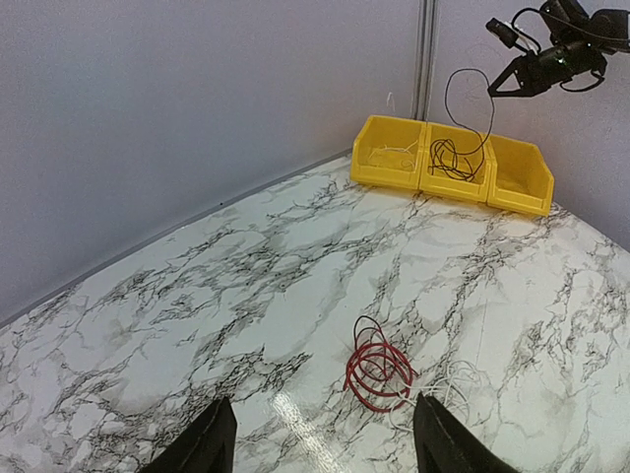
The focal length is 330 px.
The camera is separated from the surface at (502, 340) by 14.0in.
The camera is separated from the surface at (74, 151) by 14.8in.
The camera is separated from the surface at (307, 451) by 11.1in.
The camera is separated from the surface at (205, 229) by 20.8in.
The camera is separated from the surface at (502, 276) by 16.8in.
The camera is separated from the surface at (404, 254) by 18.5in.
